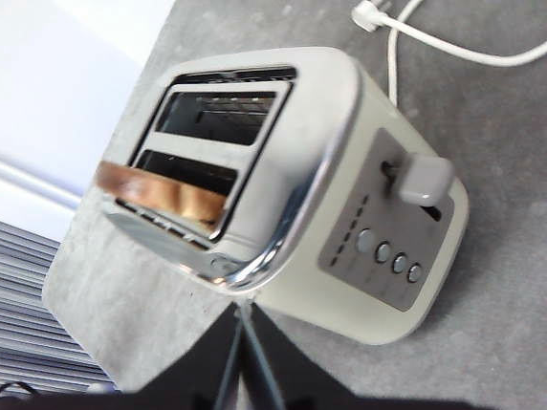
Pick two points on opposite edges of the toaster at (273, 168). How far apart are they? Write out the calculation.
True size ~ 28.4 cm
Edges: (140, 113), (458, 244)
Size in the image = sqrt((458 - 140)**2 + (244 - 113)**2) = 344 px
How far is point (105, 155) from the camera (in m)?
0.916
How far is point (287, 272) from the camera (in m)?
0.224
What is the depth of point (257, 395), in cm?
10.1
